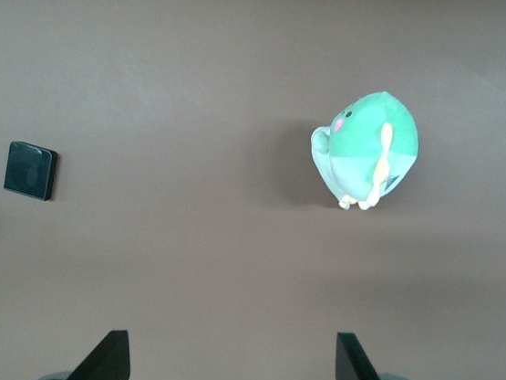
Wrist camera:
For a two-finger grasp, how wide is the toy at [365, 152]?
around 4.2 in
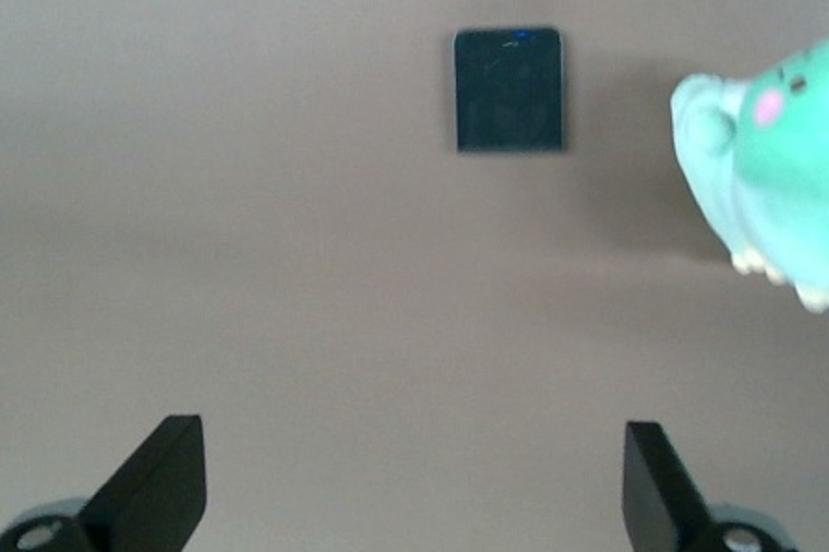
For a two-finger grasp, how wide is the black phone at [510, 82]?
around 2.9 in
